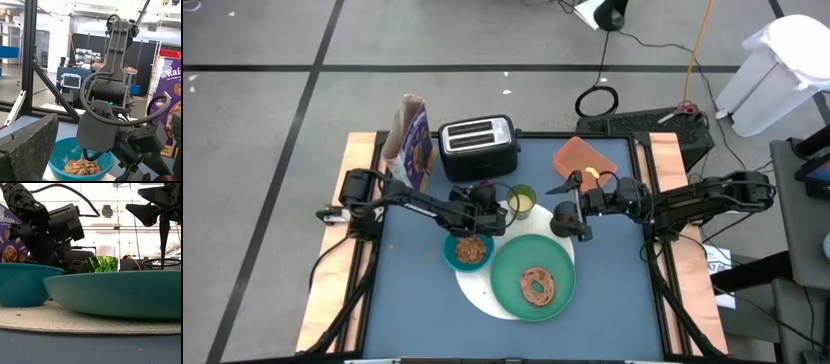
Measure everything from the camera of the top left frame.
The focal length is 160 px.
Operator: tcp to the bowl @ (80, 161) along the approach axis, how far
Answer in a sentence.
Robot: In the gripper's forward direction, the gap from the tips to the bowl @ (80, 161) measures 0.202 meters.
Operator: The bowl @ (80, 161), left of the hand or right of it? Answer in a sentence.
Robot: To line up with the bowl @ (80, 161), the gripper must shift left.
